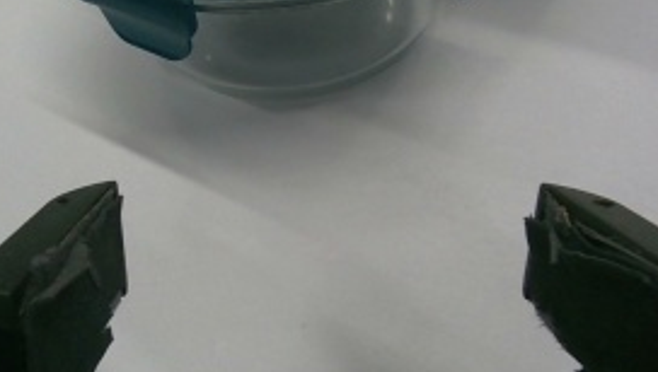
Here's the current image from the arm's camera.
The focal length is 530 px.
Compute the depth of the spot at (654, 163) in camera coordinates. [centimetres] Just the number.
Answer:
18.3
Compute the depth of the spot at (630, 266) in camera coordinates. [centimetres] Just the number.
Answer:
7.5
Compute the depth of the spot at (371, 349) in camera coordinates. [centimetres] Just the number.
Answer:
15.1
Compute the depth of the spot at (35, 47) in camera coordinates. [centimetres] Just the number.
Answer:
23.0
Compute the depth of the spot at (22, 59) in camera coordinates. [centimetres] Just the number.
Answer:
22.6
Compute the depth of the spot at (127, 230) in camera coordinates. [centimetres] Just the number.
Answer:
17.5
